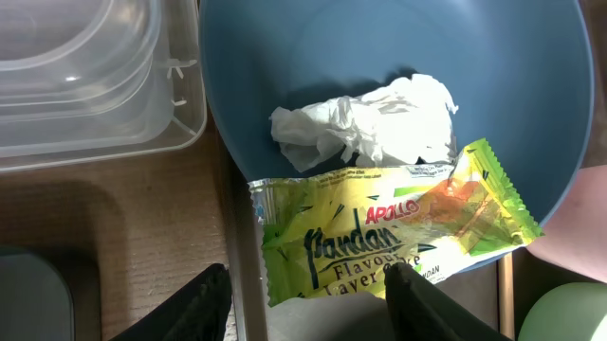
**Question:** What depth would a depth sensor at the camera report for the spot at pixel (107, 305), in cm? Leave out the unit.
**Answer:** 14.5

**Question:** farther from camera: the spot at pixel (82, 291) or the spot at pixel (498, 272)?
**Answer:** spot at pixel (498, 272)

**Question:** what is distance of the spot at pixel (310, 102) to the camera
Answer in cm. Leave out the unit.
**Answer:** 17.3

